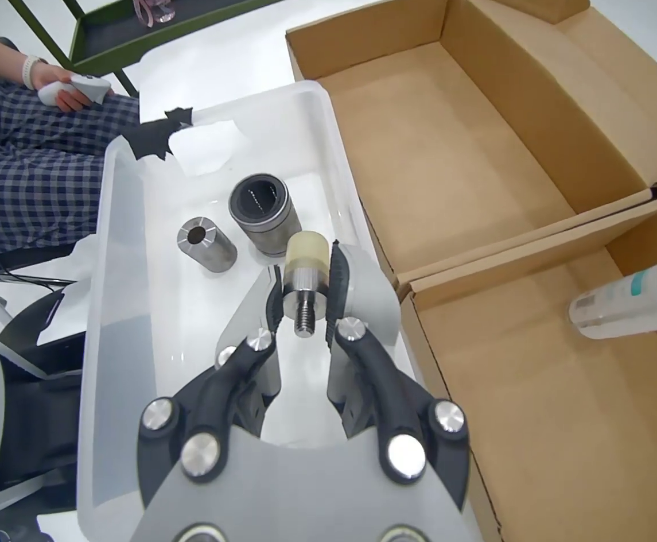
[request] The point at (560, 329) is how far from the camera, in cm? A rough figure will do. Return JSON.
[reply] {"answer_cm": 23}
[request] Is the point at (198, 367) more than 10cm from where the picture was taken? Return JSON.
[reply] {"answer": true}
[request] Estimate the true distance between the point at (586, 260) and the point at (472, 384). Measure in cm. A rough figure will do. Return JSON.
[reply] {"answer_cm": 16}
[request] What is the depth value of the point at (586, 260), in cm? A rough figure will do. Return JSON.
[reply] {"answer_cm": 24}
